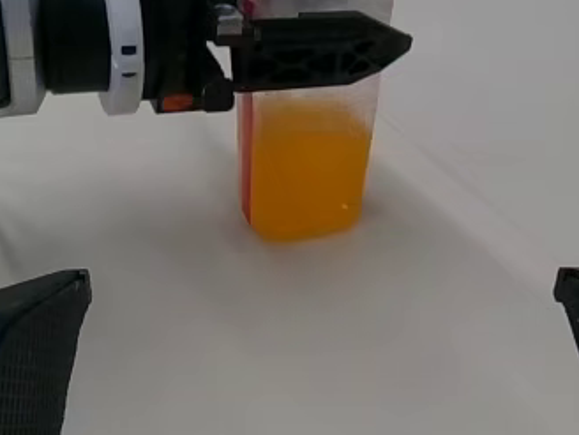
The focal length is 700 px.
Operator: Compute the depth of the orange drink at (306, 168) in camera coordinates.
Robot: 0.308 meters.
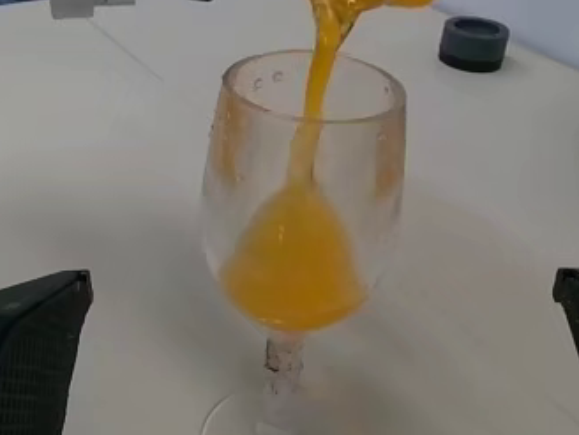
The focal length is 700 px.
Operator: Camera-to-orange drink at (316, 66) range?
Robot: 0.229 meters.
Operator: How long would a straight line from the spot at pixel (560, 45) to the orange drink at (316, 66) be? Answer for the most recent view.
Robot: 0.549 meters.
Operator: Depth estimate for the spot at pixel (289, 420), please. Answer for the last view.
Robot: 0.317 meters.
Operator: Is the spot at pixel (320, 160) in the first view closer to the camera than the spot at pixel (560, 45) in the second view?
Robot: Yes.
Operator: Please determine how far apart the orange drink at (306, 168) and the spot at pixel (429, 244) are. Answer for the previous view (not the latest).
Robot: 0.071 meters.
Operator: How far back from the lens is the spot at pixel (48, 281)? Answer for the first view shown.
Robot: 0.095 meters.
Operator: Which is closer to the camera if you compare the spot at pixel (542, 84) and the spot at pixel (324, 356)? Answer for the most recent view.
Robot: The spot at pixel (324, 356).
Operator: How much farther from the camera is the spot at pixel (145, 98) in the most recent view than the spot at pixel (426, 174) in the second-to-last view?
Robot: 0.199 meters.
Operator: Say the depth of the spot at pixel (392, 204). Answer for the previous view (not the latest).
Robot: 0.352 meters.
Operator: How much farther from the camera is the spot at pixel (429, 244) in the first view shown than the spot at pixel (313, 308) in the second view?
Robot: 0.095 meters.
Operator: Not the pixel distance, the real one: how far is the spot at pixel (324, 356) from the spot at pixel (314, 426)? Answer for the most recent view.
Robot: 0.045 meters.
